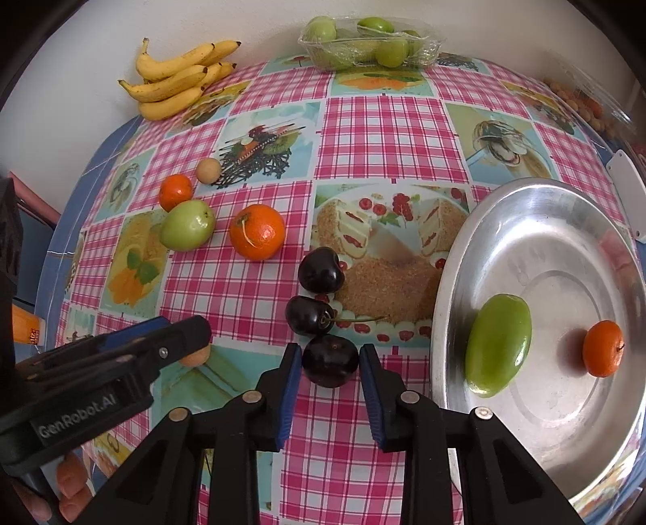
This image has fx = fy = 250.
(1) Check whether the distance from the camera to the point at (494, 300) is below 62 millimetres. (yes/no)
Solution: no
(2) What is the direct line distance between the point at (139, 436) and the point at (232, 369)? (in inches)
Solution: 5.2 inches
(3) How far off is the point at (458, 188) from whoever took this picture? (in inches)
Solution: 6.3 inches
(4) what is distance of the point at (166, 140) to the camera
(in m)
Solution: 0.259 metres
